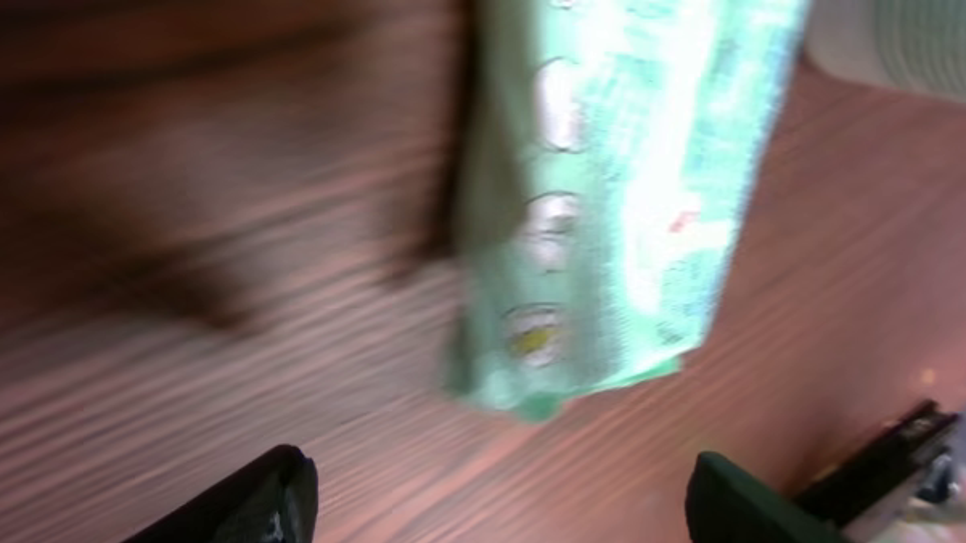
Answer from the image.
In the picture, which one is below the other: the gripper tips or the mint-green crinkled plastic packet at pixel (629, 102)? the gripper tips
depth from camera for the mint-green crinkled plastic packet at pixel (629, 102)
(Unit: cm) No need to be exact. around 9 cm
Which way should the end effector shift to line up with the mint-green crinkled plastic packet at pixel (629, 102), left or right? right
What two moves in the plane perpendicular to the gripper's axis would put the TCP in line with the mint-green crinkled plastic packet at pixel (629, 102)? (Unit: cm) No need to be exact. 2 cm to the right; 6 cm up
